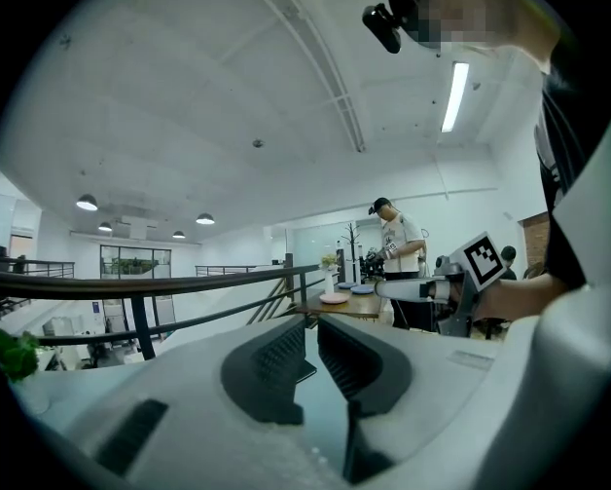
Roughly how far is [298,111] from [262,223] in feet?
9.500

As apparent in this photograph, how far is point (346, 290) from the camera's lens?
61.04 inches

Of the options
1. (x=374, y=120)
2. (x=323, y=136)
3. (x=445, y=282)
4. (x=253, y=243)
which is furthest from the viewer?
(x=253, y=243)

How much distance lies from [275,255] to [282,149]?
372.3cm

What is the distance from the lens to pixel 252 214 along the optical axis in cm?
430.3

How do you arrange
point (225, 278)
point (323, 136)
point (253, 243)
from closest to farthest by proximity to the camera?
point (225, 278), point (323, 136), point (253, 243)

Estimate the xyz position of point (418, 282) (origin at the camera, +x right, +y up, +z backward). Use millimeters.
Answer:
(156, -53, -169)

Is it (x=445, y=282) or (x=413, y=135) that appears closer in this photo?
(x=445, y=282)

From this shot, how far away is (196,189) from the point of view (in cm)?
412.0

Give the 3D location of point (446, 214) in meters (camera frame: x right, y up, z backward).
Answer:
(2.613, 0.560, -2.061)

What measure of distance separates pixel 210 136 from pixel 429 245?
481.1cm

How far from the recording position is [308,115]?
216.2 cm

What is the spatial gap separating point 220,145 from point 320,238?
4048 millimetres

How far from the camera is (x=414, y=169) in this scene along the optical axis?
2.328m

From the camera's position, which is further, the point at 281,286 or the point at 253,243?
the point at 253,243

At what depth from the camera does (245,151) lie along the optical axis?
2976 millimetres

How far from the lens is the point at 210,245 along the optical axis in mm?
5768

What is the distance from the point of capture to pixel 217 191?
451.6 centimetres

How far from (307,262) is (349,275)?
249.8cm

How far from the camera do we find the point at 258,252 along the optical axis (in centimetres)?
452.8

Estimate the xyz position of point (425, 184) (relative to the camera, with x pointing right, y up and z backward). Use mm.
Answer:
(2321, 1172, -2234)

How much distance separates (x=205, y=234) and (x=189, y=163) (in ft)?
11.060

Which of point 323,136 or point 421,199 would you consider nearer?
point 421,199
